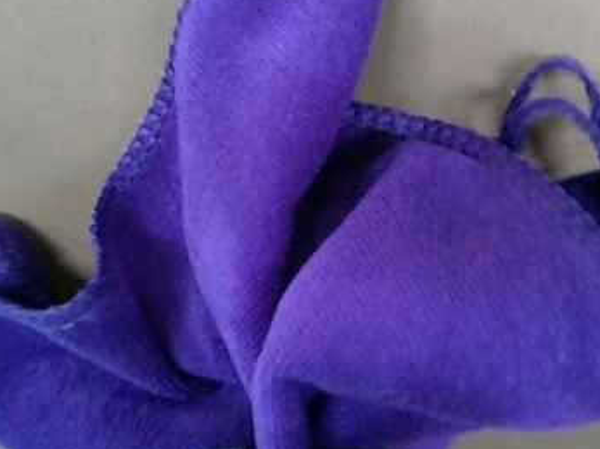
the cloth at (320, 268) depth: 13 cm
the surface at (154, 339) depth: 17 cm
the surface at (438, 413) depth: 13 cm
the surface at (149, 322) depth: 17 cm
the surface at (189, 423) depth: 16 cm
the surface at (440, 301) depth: 12 cm
